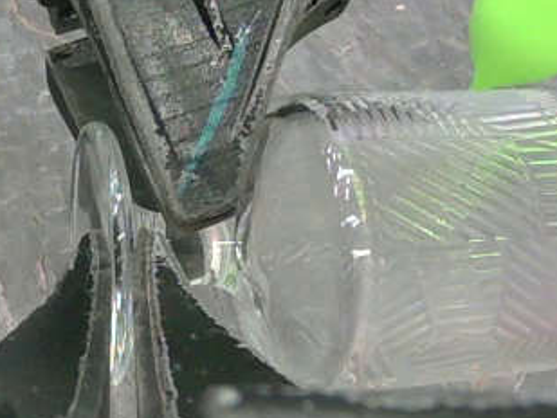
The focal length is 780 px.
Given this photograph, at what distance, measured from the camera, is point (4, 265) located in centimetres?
40.3

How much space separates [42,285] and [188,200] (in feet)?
0.925

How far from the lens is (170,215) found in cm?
14.8

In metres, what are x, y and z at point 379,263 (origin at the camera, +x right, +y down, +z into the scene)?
(0.018, 0.010, 0.150)

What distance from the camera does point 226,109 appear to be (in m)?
0.155

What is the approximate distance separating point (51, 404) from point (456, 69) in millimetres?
599

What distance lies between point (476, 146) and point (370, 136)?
0.023 meters

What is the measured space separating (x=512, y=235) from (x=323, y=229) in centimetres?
3.6

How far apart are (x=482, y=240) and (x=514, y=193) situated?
12mm

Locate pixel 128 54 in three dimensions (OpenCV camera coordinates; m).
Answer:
(-0.030, -0.031, 0.152)

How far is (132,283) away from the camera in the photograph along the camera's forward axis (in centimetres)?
11.2

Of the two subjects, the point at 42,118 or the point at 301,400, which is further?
the point at 42,118

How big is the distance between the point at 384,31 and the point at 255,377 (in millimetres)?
577

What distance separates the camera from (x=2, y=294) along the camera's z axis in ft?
1.291

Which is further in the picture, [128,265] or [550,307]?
[550,307]

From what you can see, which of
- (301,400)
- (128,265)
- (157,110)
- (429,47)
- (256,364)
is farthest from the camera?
(429,47)

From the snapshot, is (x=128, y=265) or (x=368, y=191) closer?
(x=128, y=265)

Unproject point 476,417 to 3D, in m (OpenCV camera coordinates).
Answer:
(0.008, 0.009, 0.036)

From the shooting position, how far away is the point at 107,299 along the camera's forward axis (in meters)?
0.104

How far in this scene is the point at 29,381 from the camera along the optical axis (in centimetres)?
7.7

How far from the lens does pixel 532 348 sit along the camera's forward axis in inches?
6.46

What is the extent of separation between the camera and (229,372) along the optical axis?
0.273ft

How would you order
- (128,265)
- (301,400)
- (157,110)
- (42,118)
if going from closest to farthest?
(301,400) → (128,265) → (157,110) → (42,118)
